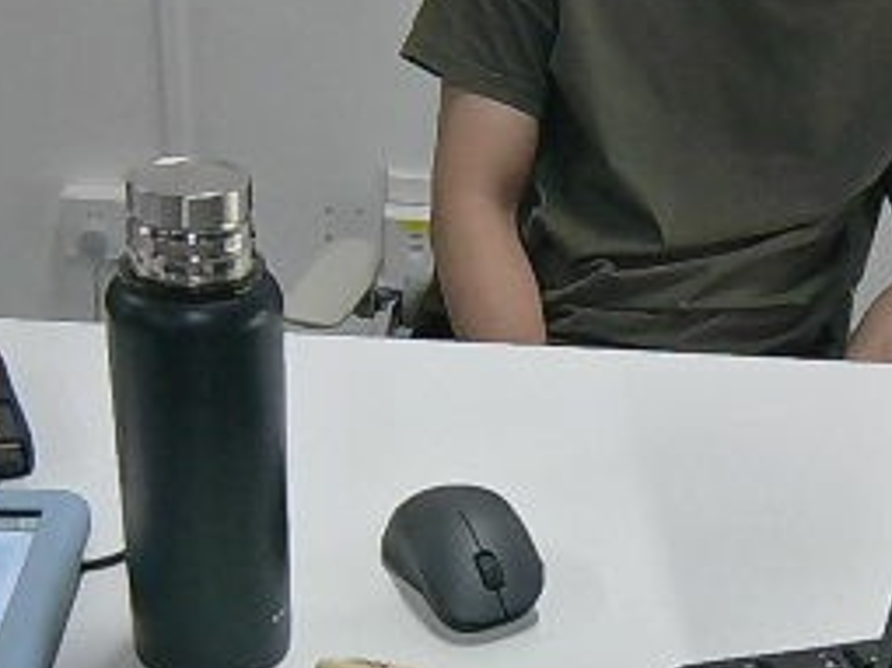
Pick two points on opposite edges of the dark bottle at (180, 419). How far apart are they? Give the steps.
True size: about 6.6 cm
Edge pixels: (116, 421), (280, 417)
Size in pixels = sqrt((280 - 116)^2 + (421 - 417)^2) = 164 px
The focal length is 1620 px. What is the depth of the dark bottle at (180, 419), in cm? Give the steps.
Depth = focal length * true size / size in pixels = 1620 * 6.6 / 164 = 65.2 cm
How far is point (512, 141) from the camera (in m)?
1.35
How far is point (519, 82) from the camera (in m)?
1.34
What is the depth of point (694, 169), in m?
1.34
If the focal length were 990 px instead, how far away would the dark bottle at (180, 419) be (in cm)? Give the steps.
Depth = focal length * true size / size in pixels = 990 * 6.6 / 164 = 39.8 cm
